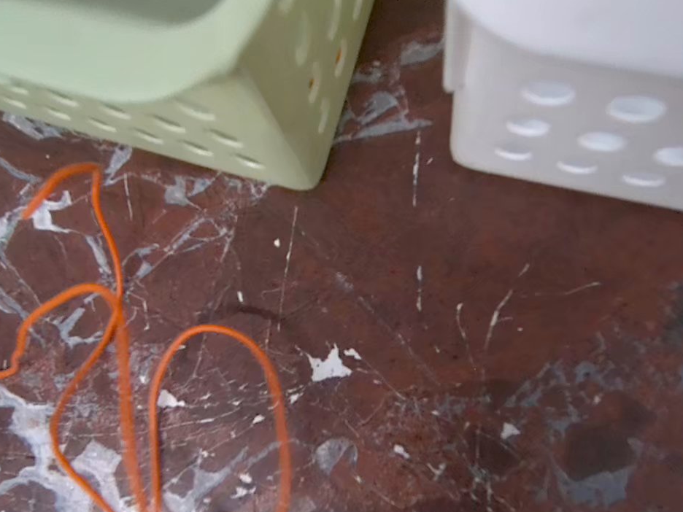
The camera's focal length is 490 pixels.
What's the distance to point (388,481) from the camera position (mm)?

Approx. 132 millimetres

So how far away from us is point (241,467) in this picture (mm)?

Approx. 139 millimetres

camera to point (39,364) distance pls
[mm]

Approx. 153 millimetres

Is point (642,397) more in the foreground than point (114,42)?

No

Given 280 millimetres, is point (164,341) nearer the camera than that?

Yes

Distance of point (608,233) from the lens (mm)?

Approx. 136 millimetres

